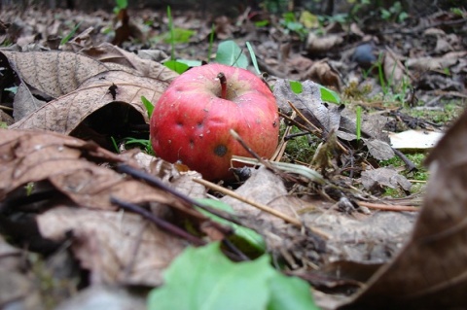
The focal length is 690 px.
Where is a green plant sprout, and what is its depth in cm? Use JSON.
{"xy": [171, 34], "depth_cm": 58.1}
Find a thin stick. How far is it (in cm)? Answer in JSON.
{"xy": [259, 206], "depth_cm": 30.2}
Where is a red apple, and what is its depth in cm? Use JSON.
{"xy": [213, 119], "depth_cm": 35.6}
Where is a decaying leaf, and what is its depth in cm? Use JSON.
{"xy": [97, 100], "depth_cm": 40.4}
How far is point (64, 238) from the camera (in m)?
0.257
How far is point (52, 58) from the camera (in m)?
0.450
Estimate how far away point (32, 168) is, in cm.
28.2
